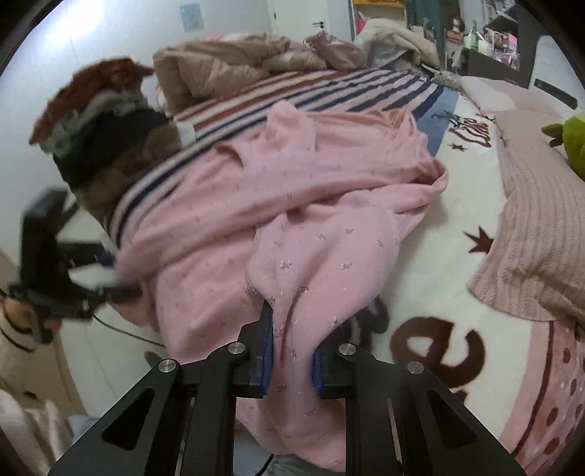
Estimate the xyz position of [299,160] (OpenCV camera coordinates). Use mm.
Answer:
(13, -94, 226)

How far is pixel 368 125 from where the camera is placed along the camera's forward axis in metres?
0.337

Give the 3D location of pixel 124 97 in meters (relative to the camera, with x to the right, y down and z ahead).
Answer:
(-0.323, -0.299, 0.279)

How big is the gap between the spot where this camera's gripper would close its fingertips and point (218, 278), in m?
0.077

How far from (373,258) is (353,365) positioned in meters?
0.065

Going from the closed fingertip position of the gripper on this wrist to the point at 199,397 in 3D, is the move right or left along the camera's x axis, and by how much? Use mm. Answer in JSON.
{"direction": "left", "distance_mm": 27}

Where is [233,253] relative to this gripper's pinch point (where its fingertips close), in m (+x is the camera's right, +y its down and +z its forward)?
(-0.047, -0.033, 0.060)

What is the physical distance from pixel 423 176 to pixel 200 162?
29.0 cm

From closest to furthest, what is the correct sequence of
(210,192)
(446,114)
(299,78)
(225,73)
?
(210,192) < (446,114) < (225,73) < (299,78)

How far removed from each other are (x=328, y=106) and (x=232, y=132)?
24.5 centimetres

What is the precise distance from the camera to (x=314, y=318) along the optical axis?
0.095m

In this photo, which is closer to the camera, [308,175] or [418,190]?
[418,190]

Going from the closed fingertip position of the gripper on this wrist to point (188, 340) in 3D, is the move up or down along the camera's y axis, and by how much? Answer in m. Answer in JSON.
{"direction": "down", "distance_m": 0.035}

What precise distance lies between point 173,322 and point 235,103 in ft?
2.127

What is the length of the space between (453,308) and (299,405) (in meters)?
0.137

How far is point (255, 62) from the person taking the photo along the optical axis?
751 millimetres

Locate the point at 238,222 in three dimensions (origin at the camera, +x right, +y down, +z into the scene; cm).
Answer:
(-4.4, -2.4, 20.0)

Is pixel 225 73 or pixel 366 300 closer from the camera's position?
pixel 366 300

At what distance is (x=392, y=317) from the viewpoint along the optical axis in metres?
0.148

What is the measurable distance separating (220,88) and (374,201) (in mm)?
775

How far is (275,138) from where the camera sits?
28.5 centimetres

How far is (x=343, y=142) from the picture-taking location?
289mm

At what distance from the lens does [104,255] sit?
0.217 m

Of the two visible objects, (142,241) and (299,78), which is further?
(299,78)

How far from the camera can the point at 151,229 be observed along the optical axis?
20.7cm

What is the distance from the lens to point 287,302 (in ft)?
0.345

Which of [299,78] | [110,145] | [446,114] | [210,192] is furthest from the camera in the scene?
[299,78]
